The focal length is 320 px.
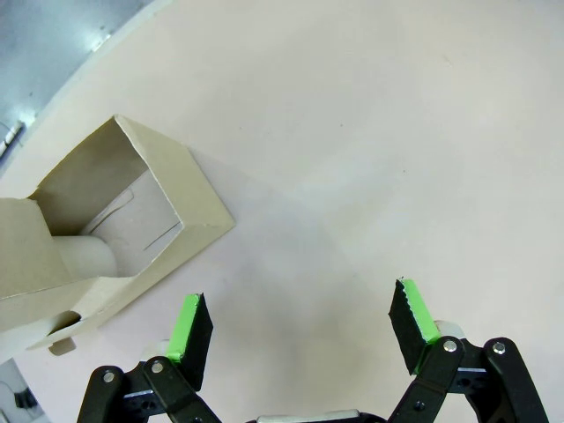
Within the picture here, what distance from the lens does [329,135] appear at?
0.240 m

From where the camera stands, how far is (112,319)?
0.856 feet

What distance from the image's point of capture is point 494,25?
22.1 cm

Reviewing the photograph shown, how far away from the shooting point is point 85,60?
136.7cm

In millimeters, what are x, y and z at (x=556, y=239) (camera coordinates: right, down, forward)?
(241, 20, 206)

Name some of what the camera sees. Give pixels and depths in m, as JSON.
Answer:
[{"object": "brown cardboard carrier", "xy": [133, 221], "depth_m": 0.261}]

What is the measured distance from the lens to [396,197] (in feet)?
0.756

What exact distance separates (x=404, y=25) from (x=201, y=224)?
24.0 centimetres

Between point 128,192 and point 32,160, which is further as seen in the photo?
point 32,160

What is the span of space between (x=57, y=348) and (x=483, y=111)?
1.551 feet

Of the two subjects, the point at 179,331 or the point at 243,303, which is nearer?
the point at 179,331

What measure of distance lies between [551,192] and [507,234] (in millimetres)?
65

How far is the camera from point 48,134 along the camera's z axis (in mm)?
285

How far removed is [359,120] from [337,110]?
1.9 centimetres

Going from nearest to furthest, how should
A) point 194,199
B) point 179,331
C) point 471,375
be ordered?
point 471,375 < point 179,331 < point 194,199

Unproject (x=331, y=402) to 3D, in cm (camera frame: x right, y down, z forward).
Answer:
(4.1, 15.2, 22.9)

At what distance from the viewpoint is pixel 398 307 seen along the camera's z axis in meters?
0.127

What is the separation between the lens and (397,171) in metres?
0.231
